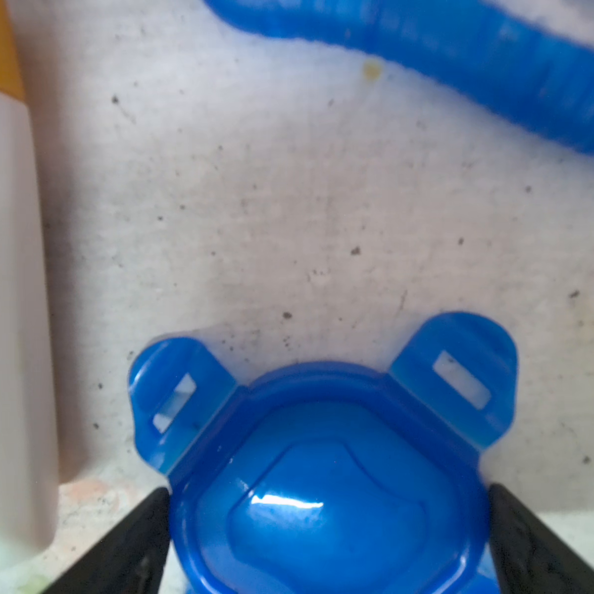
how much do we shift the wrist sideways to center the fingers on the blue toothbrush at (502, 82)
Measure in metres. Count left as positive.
-0.033
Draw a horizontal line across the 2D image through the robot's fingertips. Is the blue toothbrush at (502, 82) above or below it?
above
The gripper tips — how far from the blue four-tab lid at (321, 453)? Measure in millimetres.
22
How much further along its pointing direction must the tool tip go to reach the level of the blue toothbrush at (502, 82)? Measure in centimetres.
1.1
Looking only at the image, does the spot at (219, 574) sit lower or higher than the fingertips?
lower
